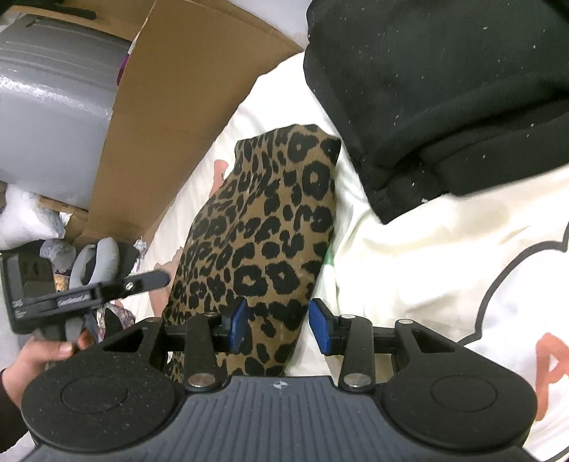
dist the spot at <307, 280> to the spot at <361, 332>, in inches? Approx. 2.9 in.
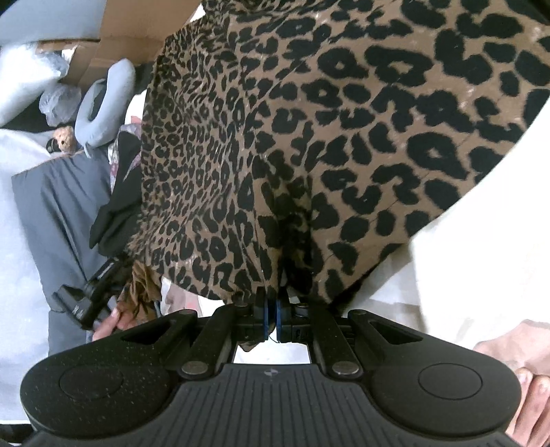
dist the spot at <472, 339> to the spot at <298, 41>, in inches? Approx. 7.9 in.
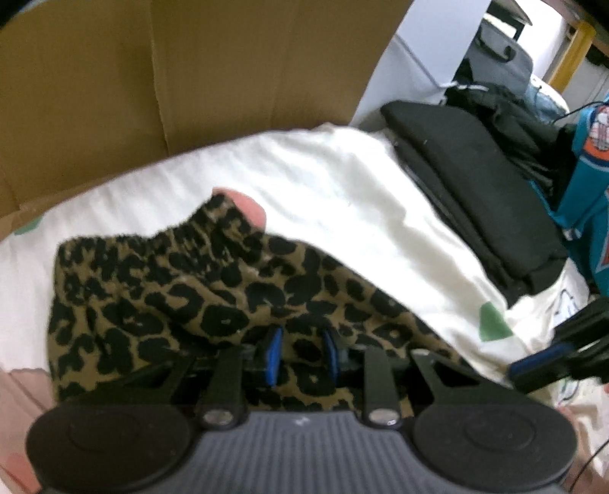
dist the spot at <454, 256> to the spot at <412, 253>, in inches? Approx. 1.7 in.
